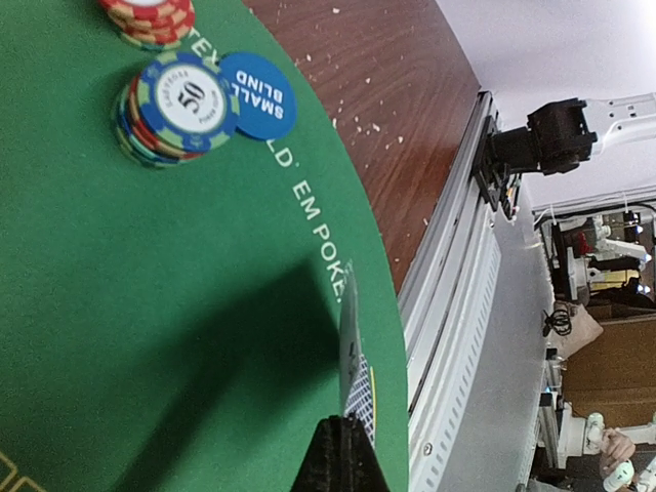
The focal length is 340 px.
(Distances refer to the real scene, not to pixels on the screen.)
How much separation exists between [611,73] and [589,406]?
7.811 ft

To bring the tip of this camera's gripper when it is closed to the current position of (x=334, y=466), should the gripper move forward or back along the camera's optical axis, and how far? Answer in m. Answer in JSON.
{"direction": "back", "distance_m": 0.027}

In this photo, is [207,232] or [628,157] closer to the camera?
[207,232]

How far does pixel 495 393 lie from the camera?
349 millimetres

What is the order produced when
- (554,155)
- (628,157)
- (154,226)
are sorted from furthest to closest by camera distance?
1. (628,157)
2. (554,155)
3. (154,226)

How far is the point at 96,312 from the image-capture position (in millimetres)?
92

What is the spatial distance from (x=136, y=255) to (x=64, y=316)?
0.033 m

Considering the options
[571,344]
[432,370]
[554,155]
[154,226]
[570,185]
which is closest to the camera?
[154,226]

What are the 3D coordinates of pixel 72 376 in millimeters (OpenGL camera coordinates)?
(-83, -38, -82)

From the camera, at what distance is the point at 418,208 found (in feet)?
0.866

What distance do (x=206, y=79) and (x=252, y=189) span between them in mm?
53

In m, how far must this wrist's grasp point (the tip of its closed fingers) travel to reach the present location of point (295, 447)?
0.064

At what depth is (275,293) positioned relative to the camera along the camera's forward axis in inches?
5.83

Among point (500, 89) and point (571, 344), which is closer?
point (500, 89)

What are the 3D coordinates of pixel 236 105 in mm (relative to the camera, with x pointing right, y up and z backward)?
(-38, 56, -116)

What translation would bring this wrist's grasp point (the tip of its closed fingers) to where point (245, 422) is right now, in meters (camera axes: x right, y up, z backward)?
(-0.039, -0.016, -0.033)

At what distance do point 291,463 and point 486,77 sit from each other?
2.131 ft

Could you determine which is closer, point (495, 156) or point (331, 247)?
point (331, 247)

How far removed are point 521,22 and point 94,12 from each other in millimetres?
617

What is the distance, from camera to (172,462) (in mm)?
100

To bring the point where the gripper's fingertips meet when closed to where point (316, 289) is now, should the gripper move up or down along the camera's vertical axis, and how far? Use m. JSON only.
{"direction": "up", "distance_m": 0.036}

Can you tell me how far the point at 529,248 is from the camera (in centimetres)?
57.5

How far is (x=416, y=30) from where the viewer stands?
0.345 m

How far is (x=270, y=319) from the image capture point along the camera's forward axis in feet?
0.472

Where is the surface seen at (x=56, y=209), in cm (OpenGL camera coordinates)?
(-9.0, 1.5, -8.5)

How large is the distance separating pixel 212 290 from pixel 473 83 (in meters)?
0.538

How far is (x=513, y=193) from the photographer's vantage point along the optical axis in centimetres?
49.0
